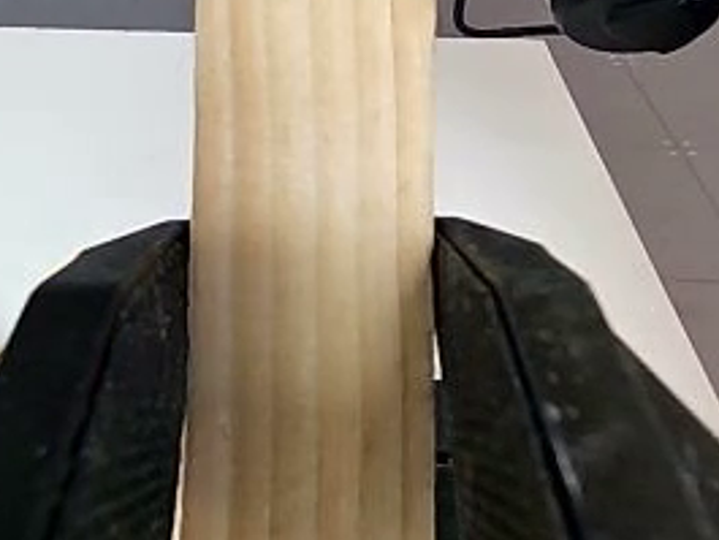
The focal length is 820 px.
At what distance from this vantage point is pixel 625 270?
0.429m

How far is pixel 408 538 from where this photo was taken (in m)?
0.094

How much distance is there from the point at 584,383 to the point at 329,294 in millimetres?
33

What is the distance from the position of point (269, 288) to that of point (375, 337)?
0.042 ft

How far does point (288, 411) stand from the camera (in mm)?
90

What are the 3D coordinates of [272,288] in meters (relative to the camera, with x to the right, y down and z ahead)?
(-0.010, 0.002, 0.091)

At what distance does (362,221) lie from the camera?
0.092m

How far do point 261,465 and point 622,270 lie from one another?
367 mm

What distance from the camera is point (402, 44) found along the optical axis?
0.092 m

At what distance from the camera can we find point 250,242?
91mm

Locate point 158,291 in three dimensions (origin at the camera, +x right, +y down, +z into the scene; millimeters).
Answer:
(-20, 2, 81)

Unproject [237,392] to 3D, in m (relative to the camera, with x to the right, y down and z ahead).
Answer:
(-0.014, 0.013, 0.091)

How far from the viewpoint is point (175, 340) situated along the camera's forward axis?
0.284 ft

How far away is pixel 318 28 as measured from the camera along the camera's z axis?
9.1 centimetres

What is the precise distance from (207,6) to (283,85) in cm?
1.3

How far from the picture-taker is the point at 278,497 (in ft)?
0.299

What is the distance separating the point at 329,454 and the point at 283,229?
2.5 cm
